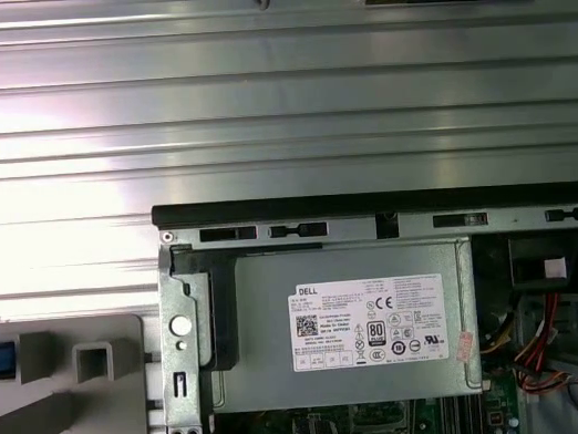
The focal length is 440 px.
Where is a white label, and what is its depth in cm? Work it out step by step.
Pixel: (371, 321)
Opposite edges: (291, 329), (445, 316)
Size in pixels = √((445 − 291)² + (329 − 316)²) = 155 px
Real size ≈ 7.7 cm
Distance from the camera = focal length × real size / size in pixels = 440 × 7.7 / 155 = 21.9 cm
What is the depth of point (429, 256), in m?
0.219
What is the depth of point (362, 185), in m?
0.383
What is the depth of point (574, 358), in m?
0.326
